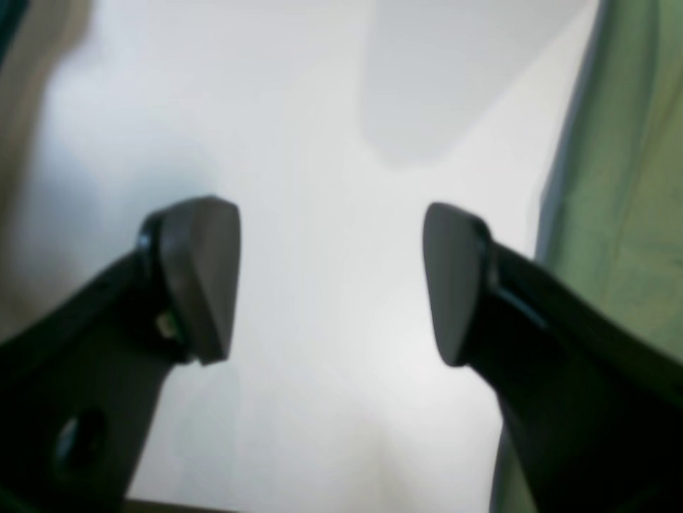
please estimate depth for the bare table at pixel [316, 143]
0.229 meters.
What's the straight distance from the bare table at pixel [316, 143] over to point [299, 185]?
0.027 meters.
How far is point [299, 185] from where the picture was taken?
0.224 meters.
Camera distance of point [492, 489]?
0.241 meters.
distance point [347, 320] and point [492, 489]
0.139 meters.
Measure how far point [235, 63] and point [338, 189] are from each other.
0.092 meters.
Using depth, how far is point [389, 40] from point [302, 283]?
0.161 meters.
